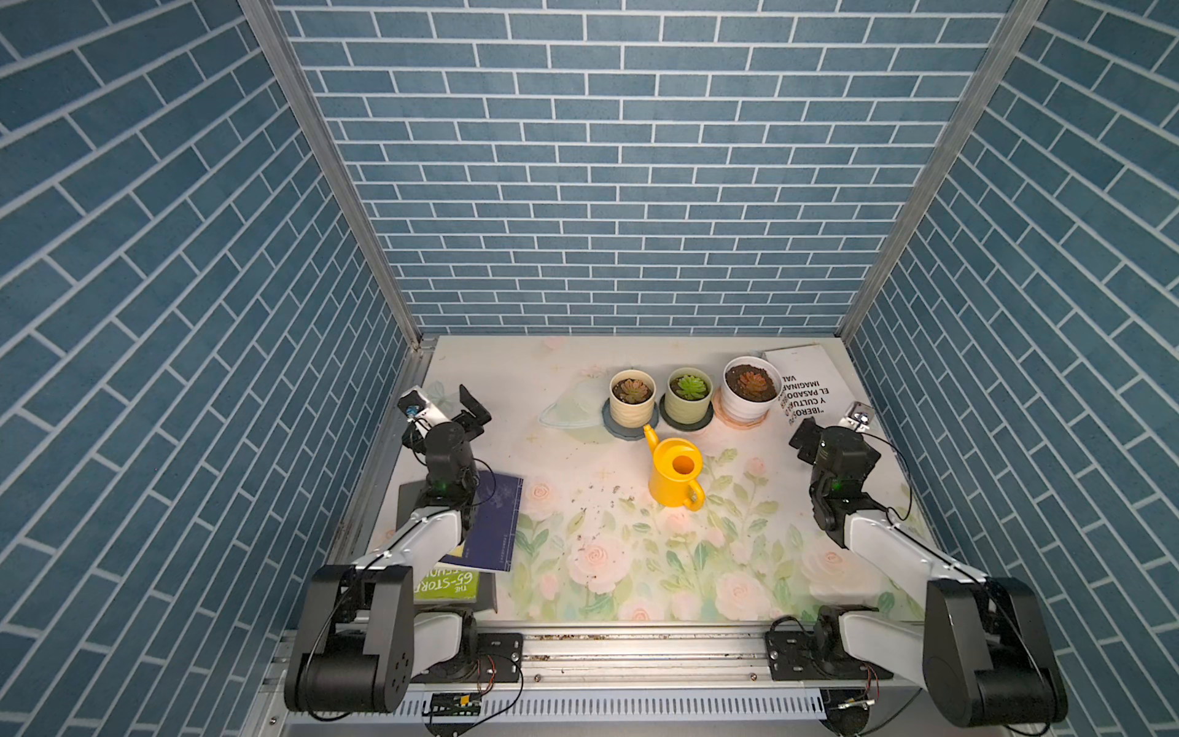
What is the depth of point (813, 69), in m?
0.79
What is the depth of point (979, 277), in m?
0.82
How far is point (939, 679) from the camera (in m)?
0.44
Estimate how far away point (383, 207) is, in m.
0.98
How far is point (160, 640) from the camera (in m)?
0.56
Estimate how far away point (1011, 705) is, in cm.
40.6
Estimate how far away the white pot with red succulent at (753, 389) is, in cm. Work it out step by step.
Physical span ≈ 15.0 cm
Edges: (753, 357), (753, 421)
Span in the image = 421 − 357 = 64 px
Focal length ≈ 450 px
Distance from the camera = focal length × physical span ÷ span in the image = 450 × 15.0 ÷ 64 = 105.5 cm
